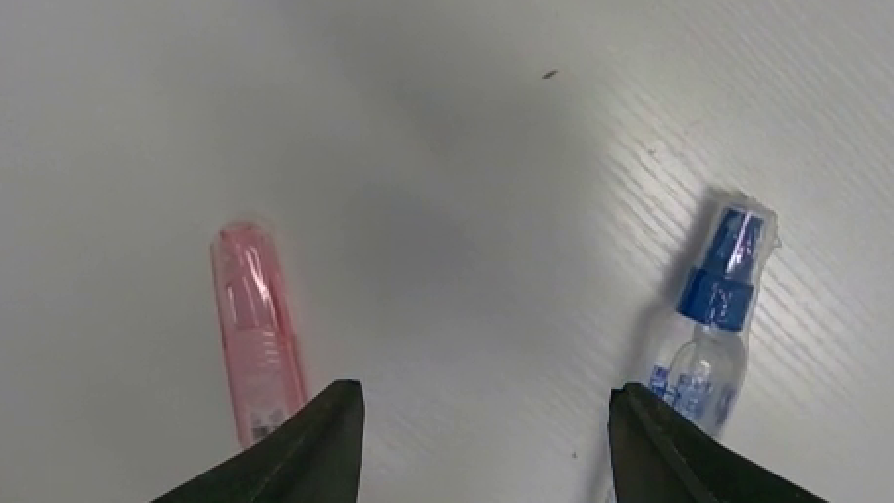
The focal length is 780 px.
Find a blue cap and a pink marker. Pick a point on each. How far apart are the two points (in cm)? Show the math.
Blue cap: at (716, 297), depth ≈ 24.9 cm
Pink marker: at (254, 327), depth ≈ 27.5 cm
Offset across the image ≈ 15.7 cm
Depth offset = 27.5 - 24.9 = 2.6 cm
Total distance = √(offset across the image² + depth offset²) = √(15.7² + 2.6²) = 15.9 cm
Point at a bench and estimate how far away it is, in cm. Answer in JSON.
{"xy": [152, 4], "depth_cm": 26.4}
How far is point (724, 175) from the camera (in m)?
0.263
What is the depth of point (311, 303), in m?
0.281
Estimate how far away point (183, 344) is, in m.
0.287
